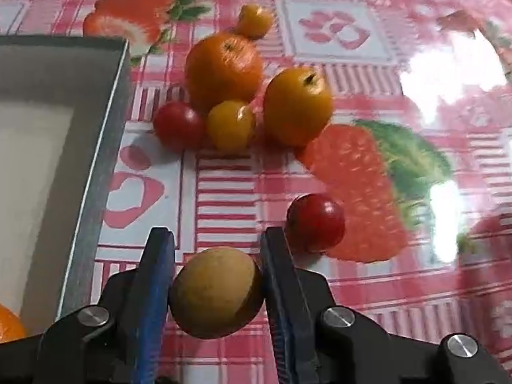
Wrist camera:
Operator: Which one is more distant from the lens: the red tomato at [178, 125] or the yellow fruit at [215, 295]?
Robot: red tomato
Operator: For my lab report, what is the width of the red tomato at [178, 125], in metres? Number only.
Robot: 0.023
